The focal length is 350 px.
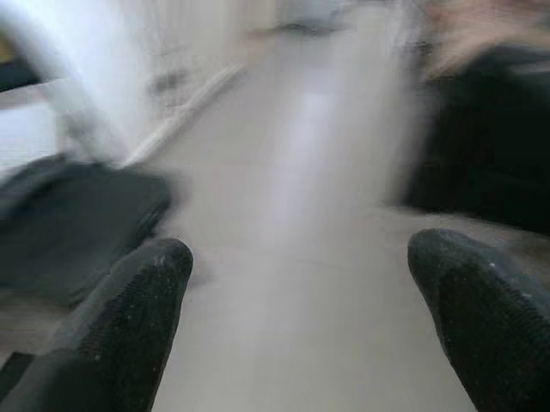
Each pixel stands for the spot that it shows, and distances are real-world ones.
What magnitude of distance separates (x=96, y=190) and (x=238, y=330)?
49.5 centimetres

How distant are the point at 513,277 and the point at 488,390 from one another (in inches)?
0.91

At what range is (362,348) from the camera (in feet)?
2.98

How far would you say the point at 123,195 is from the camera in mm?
809

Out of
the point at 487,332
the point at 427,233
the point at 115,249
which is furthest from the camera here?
the point at 115,249

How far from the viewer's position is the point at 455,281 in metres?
0.08

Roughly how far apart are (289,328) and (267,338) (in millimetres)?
66

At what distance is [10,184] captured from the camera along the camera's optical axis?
2.570 feet

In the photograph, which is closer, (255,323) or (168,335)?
(168,335)

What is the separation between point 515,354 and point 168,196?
0.83m

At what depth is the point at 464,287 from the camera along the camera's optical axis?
0.08m

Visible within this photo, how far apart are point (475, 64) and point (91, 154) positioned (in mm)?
986

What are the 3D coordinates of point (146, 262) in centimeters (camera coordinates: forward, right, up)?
(7.7, -2.9, -1.3)

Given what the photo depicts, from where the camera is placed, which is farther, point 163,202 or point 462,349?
point 163,202

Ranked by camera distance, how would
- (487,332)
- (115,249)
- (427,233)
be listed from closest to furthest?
(487,332) < (427,233) < (115,249)

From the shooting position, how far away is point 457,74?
0.89 meters

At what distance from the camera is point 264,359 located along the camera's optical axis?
0.87 metres

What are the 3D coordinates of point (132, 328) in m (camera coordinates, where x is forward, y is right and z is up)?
(0.071, -0.030, -0.025)

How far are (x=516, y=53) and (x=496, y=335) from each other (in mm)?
1023

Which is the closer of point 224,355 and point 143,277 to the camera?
point 143,277

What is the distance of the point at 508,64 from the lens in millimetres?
806

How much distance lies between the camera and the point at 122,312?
0.225 ft

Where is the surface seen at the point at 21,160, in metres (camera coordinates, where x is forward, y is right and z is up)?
(0.844, -0.624, 0.109)
